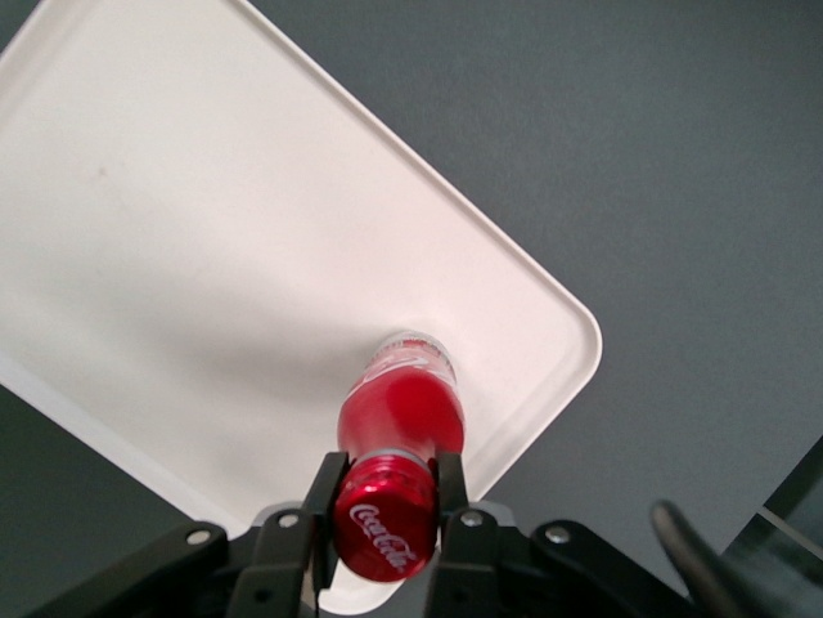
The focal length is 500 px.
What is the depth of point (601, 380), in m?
0.312
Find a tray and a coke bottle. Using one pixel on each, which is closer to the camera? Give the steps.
Tray: at (193, 219), depth ≈ 27.9 cm
Coke bottle: at (397, 416), depth ≈ 16.0 cm
Compare the depths: 16.0 < 27.9
Closer to the camera: coke bottle
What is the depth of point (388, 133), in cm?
27.8
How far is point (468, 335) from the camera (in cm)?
30.0
